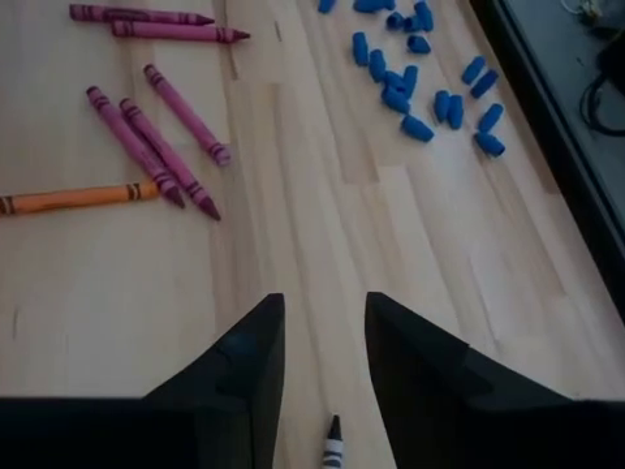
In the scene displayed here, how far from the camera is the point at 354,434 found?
0.698ft

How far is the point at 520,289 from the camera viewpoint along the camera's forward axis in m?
0.286

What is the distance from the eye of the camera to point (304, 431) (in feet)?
0.673

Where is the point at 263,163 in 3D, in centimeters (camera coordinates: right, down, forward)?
(-3.1, -4.4, 26.2)

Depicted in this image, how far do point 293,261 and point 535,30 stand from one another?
2.305 meters

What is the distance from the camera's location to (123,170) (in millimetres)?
230

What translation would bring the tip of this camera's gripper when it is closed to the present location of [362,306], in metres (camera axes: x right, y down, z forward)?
(0.025, 0.022, 0.134)

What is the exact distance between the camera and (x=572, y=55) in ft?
6.717

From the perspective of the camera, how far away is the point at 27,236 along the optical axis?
199mm

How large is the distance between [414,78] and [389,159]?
0.077 m

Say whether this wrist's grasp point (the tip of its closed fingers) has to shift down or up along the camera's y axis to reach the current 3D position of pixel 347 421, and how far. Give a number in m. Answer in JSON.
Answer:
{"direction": "down", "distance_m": 0.075}

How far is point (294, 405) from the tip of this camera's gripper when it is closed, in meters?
0.120

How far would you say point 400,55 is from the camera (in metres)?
0.345

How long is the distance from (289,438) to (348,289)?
85mm

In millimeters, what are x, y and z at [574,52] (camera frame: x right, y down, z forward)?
(1227, -853, 2061)

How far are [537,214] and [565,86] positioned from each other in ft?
6.425

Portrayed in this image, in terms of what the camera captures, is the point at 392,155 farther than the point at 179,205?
Yes

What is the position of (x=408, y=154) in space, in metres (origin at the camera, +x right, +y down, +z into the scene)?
(0.067, -0.057, 0.304)

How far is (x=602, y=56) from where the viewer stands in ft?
6.629

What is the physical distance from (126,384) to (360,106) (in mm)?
235

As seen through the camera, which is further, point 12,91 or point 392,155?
point 392,155

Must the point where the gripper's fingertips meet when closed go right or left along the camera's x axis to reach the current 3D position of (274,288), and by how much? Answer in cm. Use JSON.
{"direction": "left", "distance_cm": 2.4}

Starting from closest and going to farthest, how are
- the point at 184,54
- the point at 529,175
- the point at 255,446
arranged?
the point at 255,446, the point at 184,54, the point at 529,175

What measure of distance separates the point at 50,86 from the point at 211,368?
0.807 ft

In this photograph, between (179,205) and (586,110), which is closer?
(179,205)

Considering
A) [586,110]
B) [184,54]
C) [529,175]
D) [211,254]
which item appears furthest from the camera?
[586,110]

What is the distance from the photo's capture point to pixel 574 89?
75.97 inches
